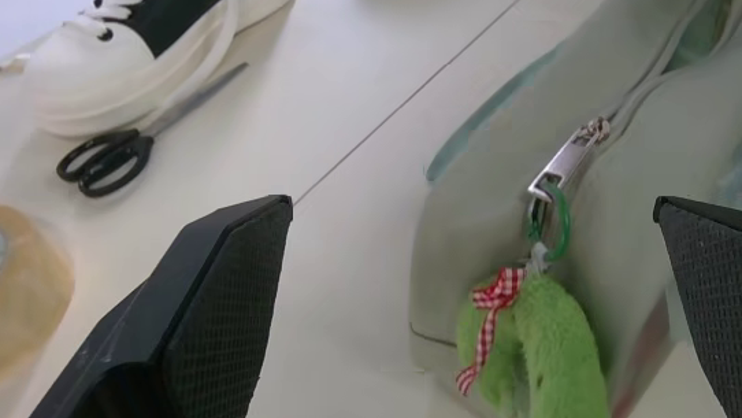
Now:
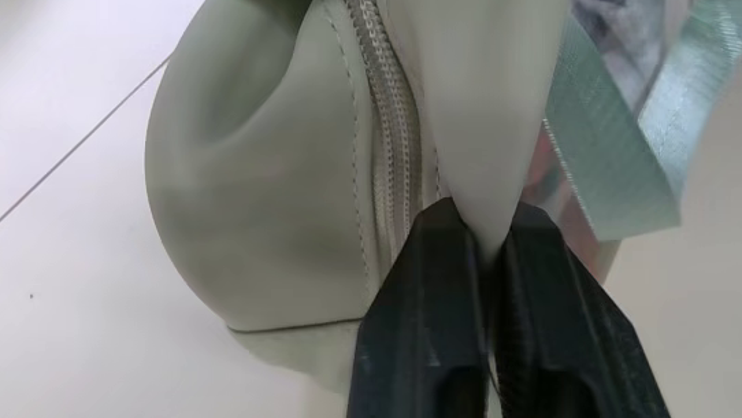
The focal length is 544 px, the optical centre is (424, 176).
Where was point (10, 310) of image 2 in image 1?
hidden
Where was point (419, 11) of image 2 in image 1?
[624, 200]
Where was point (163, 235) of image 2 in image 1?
[428, 302]
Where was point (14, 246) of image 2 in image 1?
hidden
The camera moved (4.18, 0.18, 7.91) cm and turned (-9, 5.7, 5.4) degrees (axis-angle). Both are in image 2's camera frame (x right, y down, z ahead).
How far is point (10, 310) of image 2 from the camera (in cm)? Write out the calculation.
In image 1: hidden, so can't triangulate
Estimated depth: about 22.1 cm
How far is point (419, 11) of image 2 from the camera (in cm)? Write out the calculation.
In image 1: (624, 200)
Lens distortion: small
Without the rotation = (624, 200) rotated by (9, -5.7, -5.4) degrees = (563, 99)
Shift in x = 563 - 419 = 144 px
Pixels from centre = 563 - 424 = 139 px
Depth = (focal length * move right - pixels from centre * move ahead) / shift = (544 * 4.18 - 139 * 7.91) / 144 = (2273.92 - 1099.49) / 144 = 1174.43 / 144 = 8.2 cm
